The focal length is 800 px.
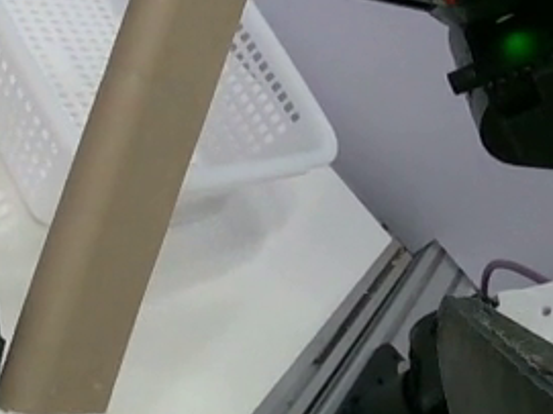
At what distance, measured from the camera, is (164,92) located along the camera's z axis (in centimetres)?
16.0

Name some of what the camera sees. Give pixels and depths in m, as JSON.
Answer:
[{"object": "bar", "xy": [131, 111], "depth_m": 0.156}, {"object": "white perforated basket", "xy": [101, 9], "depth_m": 0.704}]

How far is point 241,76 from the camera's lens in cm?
67.6

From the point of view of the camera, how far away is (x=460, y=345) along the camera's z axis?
0.137 meters

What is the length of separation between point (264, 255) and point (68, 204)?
0.518 m

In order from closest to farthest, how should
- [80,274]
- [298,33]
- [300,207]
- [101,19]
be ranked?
[80,274]
[101,19]
[300,207]
[298,33]

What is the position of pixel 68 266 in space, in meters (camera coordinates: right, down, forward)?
(-0.041, 0.012, 0.154)

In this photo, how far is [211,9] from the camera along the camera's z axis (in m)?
0.165

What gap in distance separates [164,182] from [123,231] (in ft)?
0.046

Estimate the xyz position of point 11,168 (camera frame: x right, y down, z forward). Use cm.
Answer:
(-17.6, -2.6, 52.4)

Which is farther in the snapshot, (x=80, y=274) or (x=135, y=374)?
(x=135, y=374)

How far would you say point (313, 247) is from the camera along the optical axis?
0.726 metres

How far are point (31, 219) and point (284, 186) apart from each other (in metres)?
0.286

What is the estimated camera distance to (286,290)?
0.663 meters

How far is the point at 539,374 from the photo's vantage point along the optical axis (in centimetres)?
10.3

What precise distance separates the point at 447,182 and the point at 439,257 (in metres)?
0.082

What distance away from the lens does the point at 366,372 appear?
2.120 ft

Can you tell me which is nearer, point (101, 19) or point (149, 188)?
point (149, 188)
